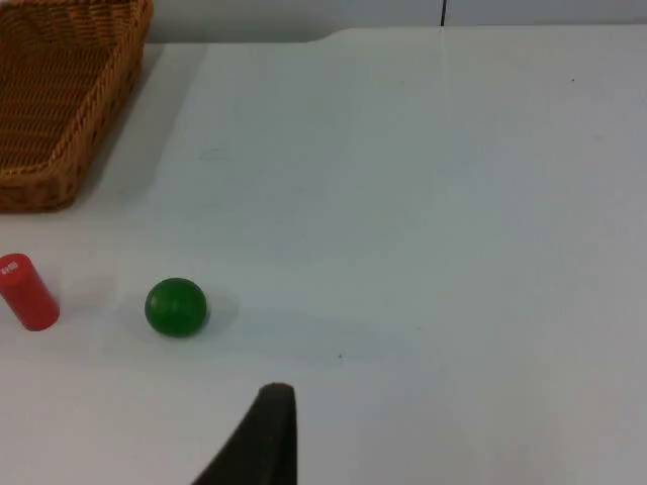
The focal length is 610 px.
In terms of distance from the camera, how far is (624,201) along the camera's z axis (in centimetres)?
53.9

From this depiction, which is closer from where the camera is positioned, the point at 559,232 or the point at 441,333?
the point at 441,333

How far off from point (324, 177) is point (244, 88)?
0.554 feet

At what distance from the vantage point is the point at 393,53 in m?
0.704

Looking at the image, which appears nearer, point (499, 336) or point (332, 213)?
point (499, 336)

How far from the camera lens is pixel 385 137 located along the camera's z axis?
0.608 meters

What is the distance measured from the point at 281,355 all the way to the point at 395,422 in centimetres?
9.6

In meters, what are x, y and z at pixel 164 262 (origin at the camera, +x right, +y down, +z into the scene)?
(-0.132, 0.002, 0.516)

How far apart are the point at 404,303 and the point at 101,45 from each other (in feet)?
1.604

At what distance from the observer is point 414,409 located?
421mm

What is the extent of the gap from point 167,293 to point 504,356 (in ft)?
0.812

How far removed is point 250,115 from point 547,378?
1.275 ft

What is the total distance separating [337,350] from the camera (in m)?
0.454

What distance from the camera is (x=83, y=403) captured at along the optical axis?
1.427 ft

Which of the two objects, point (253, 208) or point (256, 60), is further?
point (256, 60)

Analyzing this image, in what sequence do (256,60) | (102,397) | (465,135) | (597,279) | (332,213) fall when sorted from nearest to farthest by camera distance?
1. (102,397)
2. (597,279)
3. (332,213)
4. (465,135)
5. (256,60)

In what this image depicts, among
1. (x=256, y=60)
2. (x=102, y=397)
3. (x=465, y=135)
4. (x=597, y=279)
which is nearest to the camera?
(x=102, y=397)

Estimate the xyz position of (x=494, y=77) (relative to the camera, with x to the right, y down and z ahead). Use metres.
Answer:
(0.185, -0.196, 0.665)

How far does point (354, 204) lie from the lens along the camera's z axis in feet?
1.806

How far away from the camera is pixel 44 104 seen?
25.80 inches

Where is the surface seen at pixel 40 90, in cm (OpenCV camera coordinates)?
(-30.5, -18.4, 67.4)

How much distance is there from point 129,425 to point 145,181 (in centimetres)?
24.8

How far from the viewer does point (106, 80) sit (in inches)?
22.95
